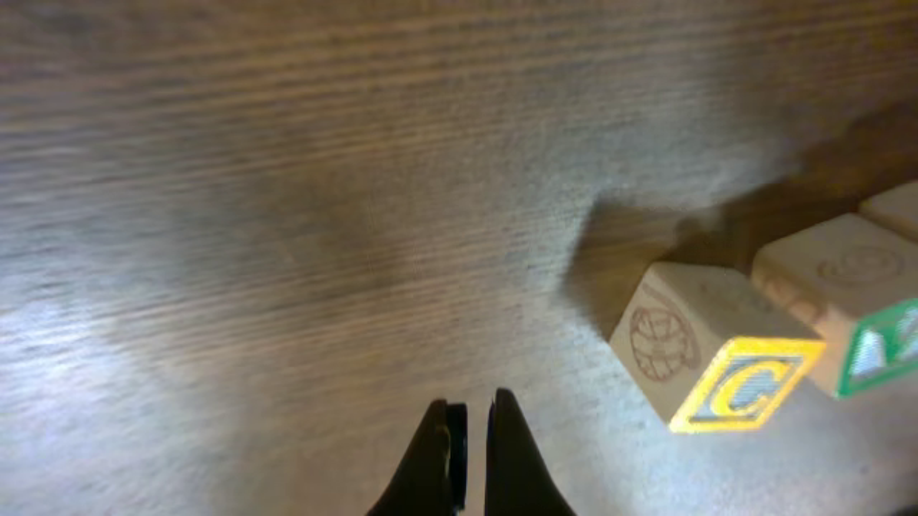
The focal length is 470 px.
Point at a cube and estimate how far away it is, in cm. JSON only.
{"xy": [891, 208], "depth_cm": 11.9}
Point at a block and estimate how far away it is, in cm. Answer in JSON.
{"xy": [715, 351], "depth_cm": 10.0}
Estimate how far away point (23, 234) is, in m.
0.083
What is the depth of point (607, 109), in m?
0.095
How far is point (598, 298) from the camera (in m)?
0.123
